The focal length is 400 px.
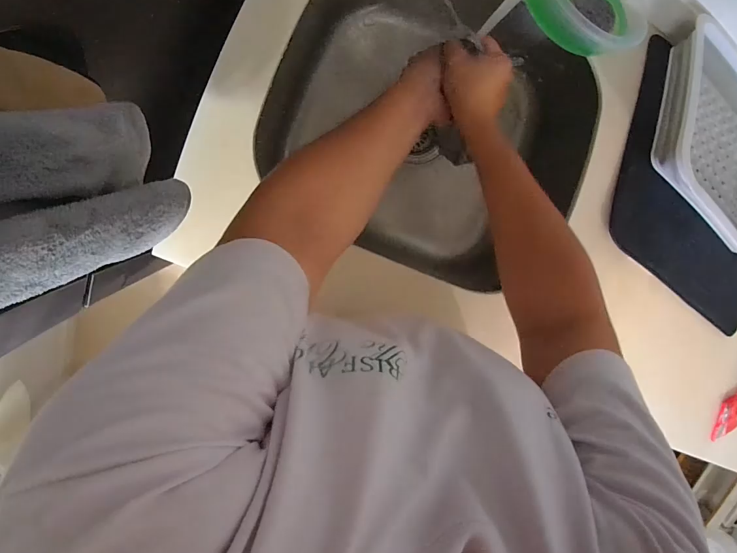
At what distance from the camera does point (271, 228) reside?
0.286 m

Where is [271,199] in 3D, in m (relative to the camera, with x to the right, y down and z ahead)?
(-0.071, -0.058, 0.289)

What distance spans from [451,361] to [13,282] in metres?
0.267

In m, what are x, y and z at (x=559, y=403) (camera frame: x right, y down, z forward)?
(0.140, 0.087, 0.256)

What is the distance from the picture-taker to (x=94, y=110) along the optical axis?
0.614 ft

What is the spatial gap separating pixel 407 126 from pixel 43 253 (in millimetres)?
313

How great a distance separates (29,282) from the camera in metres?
0.152

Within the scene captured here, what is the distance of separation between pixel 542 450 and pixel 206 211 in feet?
1.279

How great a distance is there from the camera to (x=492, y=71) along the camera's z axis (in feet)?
1.167

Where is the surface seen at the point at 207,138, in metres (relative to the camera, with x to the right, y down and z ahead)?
(-0.171, -0.155, 0.398)

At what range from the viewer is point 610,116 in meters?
0.421

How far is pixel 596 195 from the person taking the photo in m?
0.445

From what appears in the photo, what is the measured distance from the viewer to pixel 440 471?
0.623ft

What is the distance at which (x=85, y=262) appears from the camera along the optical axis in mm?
196

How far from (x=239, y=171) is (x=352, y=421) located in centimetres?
32.2

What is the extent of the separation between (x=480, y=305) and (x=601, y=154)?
256 millimetres

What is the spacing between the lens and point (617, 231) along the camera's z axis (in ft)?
1.420
